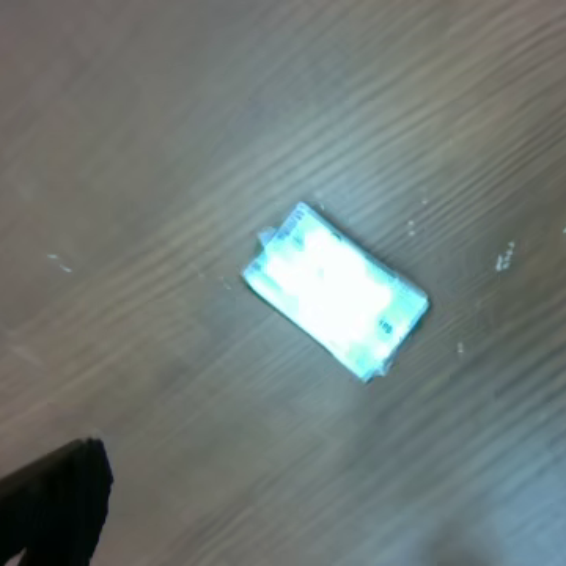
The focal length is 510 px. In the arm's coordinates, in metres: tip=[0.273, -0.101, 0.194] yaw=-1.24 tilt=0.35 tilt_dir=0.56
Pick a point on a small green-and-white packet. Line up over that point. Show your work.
Small green-and-white packet: pixel (335, 294)
Spot straight below the gripper: (373, 320)
Offset right in the picture ≈ -0.020 m
Offset up in the picture ≈ 0.013 m
Picture right, in the arm's axes = (cos(yaw), sin(yaw)) = (cos(-1.24), sin(-1.24)) = (0.325, -0.946)
Picture up, in the arm's axes = (-sin(yaw), cos(yaw)) = (0.946, 0.325)
Move = offset right · picture right + offset up · picture up = -0.020 · (0.325, -0.946) + 0.013 · (0.946, 0.325) = (0.006, 0.023) m
New position = tip + move = (0.273, -0.101) + (0.006, 0.023) = (0.279, -0.078) m
Length of the move = √(0.006² + 0.023²) = 0.024 m
Lined up before the move (within 0.02 m)? 0.024 ≥ 0.02, so no
